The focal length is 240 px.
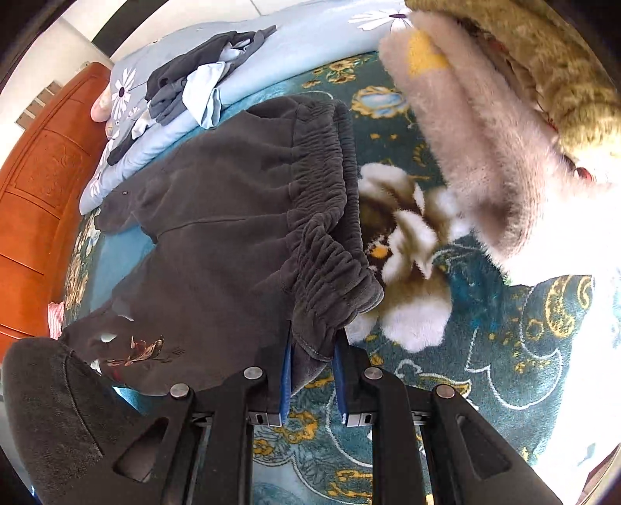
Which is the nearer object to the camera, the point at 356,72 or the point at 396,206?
the point at 396,206

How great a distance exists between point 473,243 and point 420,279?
53mm

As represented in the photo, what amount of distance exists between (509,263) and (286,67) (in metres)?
0.441

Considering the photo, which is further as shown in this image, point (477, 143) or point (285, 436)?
point (285, 436)

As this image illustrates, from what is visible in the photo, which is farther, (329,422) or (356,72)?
(356,72)

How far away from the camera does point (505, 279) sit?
129 mm

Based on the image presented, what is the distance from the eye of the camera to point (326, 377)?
0.535 ft

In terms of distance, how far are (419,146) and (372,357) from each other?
19.2 centimetres

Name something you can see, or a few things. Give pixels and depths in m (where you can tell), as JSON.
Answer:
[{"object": "elastic waistband", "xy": [330, 249]}, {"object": "fluffy pinkish blanket", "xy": [485, 136], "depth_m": 0.068}]

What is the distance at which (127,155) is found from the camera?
0.451 m

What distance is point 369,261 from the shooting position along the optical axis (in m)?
0.175

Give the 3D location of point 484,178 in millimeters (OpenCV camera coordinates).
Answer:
(76, -39, 78)

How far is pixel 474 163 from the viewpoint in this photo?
8.0 centimetres

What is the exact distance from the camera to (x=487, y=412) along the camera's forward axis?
108 mm

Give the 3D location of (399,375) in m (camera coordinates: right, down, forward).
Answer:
(0.061, 0.073, 0.142)

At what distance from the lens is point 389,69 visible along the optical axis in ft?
0.366

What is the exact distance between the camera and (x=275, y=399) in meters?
0.069
